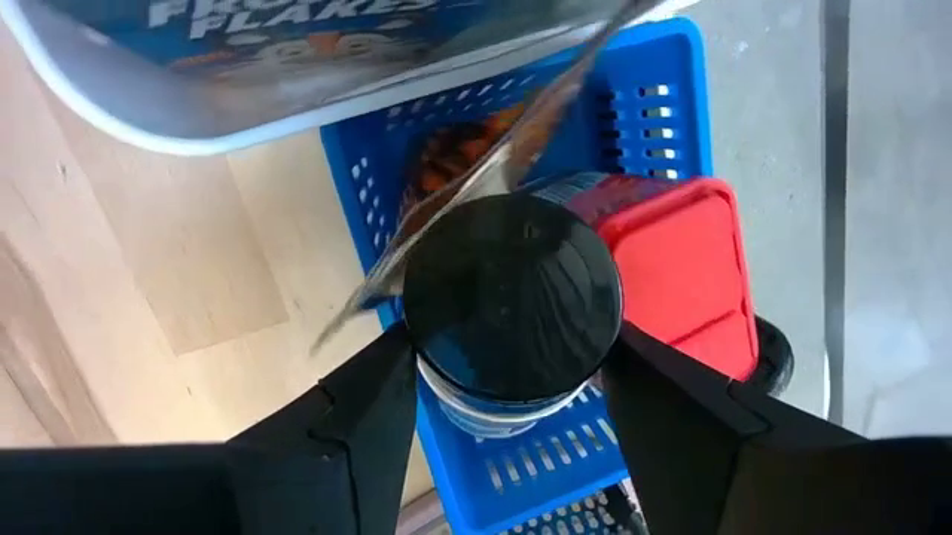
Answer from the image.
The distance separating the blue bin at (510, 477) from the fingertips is 96 millimetres.
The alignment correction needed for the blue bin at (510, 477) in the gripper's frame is 3 millimetres to the right and 84 millimetres down.
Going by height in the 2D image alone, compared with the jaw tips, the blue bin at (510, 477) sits lower.
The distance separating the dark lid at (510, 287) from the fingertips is 25 millimetres.
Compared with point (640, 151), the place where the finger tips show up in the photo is lower.
